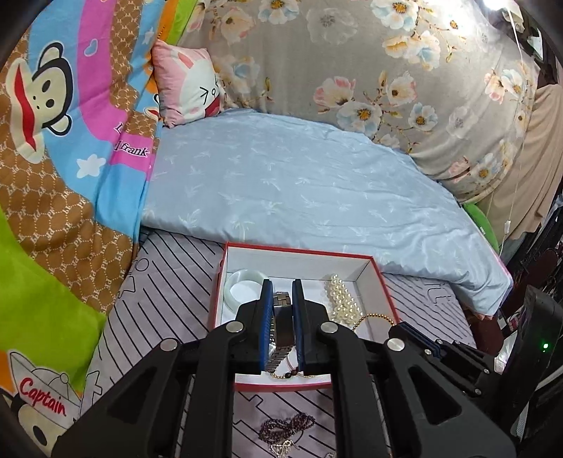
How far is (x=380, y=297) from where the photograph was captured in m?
0.284

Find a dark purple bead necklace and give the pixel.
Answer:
(285, 431)

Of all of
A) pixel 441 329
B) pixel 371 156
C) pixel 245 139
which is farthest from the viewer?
pixel 371 156

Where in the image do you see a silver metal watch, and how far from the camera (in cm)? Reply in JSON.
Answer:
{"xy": [283, 327], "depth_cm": 10.9}

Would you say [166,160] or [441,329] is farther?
[166,160]

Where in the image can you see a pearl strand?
(343, 299)

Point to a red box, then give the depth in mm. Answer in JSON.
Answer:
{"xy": [379, 283], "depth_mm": 295}

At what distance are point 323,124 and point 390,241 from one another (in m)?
0.758

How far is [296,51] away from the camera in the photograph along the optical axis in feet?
2.302

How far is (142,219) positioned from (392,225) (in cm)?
53.0

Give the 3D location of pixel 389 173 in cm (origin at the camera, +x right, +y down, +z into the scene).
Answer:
(43.8, -22.6, 78.0)

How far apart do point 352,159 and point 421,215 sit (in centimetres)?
34.2

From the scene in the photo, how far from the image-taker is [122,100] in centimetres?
37.0

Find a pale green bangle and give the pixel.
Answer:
[242, 287]

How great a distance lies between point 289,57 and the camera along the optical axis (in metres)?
0.723

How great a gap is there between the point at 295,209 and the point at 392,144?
35.20 inches

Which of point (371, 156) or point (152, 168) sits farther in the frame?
point (371, 156)

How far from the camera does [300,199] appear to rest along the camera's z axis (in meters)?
0.458

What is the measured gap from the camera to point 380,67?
68.7cm

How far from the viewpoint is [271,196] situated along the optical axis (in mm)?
439

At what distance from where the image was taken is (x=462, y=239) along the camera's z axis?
560 mm

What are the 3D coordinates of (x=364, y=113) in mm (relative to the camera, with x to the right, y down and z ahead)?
(401, -559, 887)
